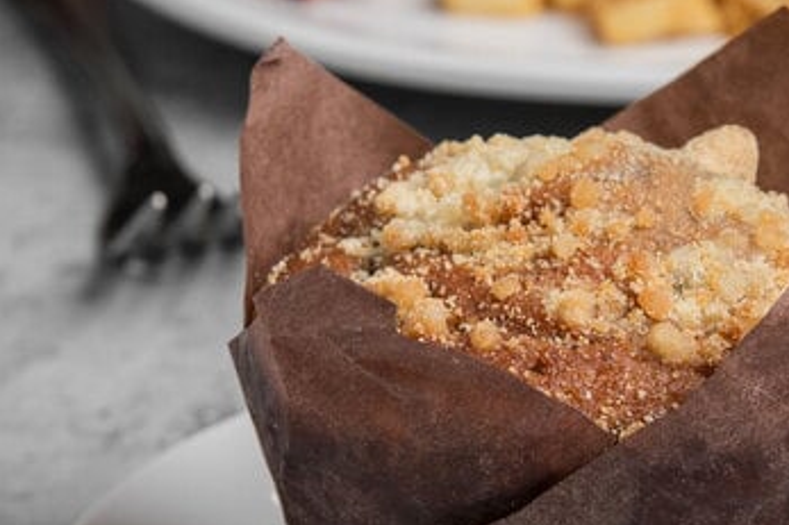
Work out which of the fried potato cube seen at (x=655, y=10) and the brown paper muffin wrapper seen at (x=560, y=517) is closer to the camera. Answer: The brown paper muffin wrapper is the nearer one.
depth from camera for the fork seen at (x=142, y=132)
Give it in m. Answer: 0.801m or so.
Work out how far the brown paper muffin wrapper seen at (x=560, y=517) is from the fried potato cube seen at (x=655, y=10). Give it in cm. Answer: 29.5cm or so.
